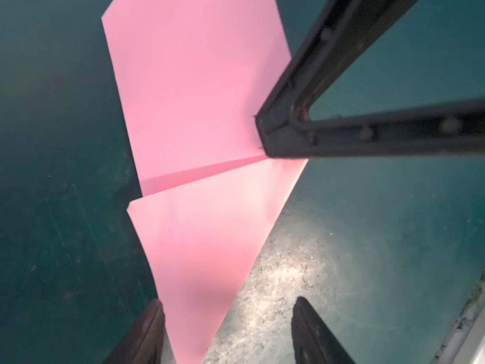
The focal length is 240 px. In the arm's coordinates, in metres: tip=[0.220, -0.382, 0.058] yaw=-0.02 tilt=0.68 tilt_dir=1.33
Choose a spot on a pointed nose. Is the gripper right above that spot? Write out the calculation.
Pointed nose: at (193, 325)
Spot straight below the gripper: (212, 270)
Gap right in the picture ≈ -0.010 m
Gap up in the picture ≈ -0.026 m
Picture right, in the arm's axes = (cos(yaw), sin(yaw)) = (cos(-0.02), sin(-0.02)) = (1.000, -0.020)
Picture up, in the arm's axes = (-sin(yaw), cos(yaw)) = (0.020, 1.000)
Move = gap right * picture right + gap up * picture up = -0.010 * (1.000, -0.020) + (-0.026) * (0.020, 1.000) = (-0.011, -0.026) m
Target = tip + move = (0.220, -0.382) + (-0.011, -0.026) = (0.209, -0.408) m
Distance to move = sqrt((-0.011)^2 + (-0.026)^2) = 0.028 m
Lined up (within 0.02 m)? 0.028 >= 0.02, so no
